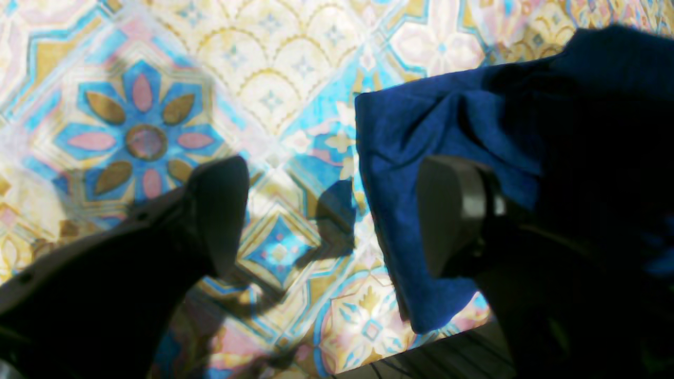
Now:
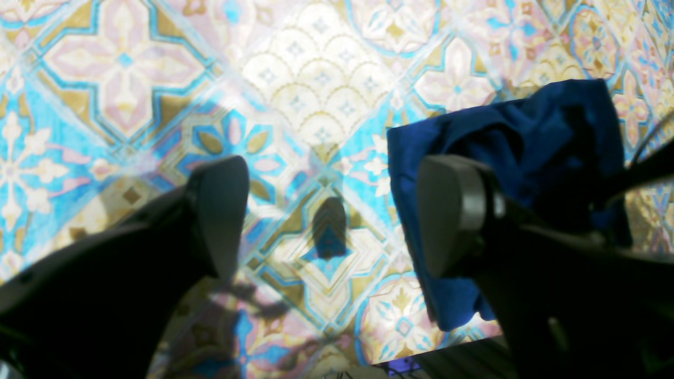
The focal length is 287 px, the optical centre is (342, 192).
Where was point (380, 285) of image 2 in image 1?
[345, 284]
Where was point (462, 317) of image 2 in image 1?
[440, 318]
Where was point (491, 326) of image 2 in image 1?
[467, 320]
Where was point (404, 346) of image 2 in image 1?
[372, 351]
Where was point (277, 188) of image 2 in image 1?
hidden
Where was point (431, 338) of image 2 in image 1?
[402, 340]
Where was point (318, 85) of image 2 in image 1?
[264, 33]
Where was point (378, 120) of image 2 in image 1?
[343, 84]
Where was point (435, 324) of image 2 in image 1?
[407, 324]
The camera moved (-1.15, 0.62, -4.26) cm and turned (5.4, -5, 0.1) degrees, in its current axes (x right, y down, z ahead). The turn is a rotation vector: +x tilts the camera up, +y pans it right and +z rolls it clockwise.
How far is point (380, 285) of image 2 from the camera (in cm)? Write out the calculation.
Same point in image 1: (345, 284)
Lens distortion: small
With the camera's turn undone = (345, 284) rotated by (-5.4, 5, -0.1) degrees = (371, 315)
Disparity in y = 315 - 285 = 30 px
Pixels from centre = 315 - 192 = 123 px
Depth = (focal length * move down - pixels from centre * move ahead) / disparity = (287 * 0.62 - 123 * (-4.26)) / 30 = (177.94 - (-523.98)) / 30 = 701.92 / 30 = 23.4 cm
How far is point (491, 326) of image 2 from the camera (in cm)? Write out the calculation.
Same point in image 1: (467, 320)
Lens distortion: small
With the camera's turn undone = (467, 320) rotated by (-5.4, 5, -0.1) degrees = (506, 360)
Disparity in y = 360 - 326 = 34 px
Pixels from centre = 360 - 192 = 168 px
Depth = (focal length * move down - pixels from centre * move ahead) / disparity = (287 * 0.62 - 168 * (-4.26)) / 34 = (177.94 - (-715.68)) / 34 = 893.62 / 34 = 26.3 cm
